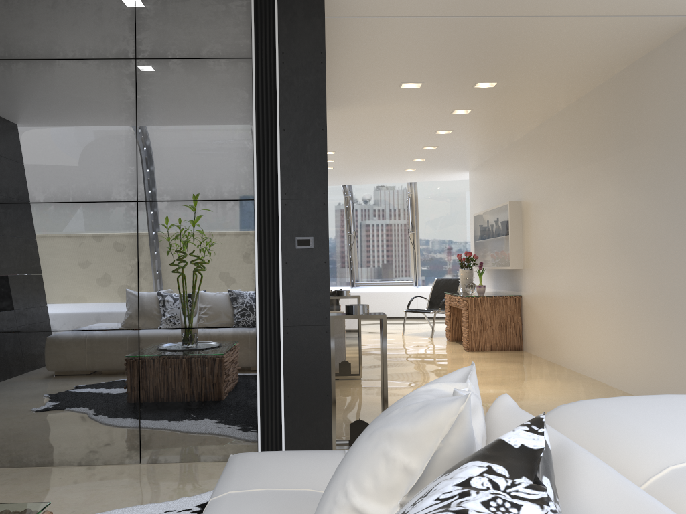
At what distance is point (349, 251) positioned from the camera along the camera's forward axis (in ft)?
44.8

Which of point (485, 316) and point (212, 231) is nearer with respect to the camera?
point (212, 231)

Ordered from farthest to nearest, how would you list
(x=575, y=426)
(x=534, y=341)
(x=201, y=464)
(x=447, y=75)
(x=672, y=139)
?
(x=534, y=341) → (x=447, y=75) → (x=672, y=139) → (x=201, y=464) → (x=575, y=426)

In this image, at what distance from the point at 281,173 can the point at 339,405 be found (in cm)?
148

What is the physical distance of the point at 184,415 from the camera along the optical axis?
11.8ft

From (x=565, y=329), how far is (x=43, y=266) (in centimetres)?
536

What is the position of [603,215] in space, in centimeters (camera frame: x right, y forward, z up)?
(251, 572, 40)

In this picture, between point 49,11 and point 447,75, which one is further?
point 447,75

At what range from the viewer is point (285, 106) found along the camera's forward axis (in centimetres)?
366

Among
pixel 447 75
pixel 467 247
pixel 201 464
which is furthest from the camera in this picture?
pixel 467 247

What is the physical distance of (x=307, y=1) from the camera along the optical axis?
3.68 metres

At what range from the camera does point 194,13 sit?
12.0ft

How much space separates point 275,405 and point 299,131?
5.53 ft

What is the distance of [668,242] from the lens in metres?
4.67

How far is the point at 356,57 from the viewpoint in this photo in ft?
16.1

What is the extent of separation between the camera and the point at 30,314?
3.58 metres

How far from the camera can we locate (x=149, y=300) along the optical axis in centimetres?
361

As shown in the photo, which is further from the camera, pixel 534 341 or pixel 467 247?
pixel 467 247

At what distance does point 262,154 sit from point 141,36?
3.38 feet

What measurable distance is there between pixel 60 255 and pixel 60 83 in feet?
3.42

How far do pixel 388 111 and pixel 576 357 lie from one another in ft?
11.1

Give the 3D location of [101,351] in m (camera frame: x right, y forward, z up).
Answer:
(-1.46, 3.59, -0.57)

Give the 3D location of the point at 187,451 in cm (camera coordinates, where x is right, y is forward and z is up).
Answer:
(-94, 359, -118)
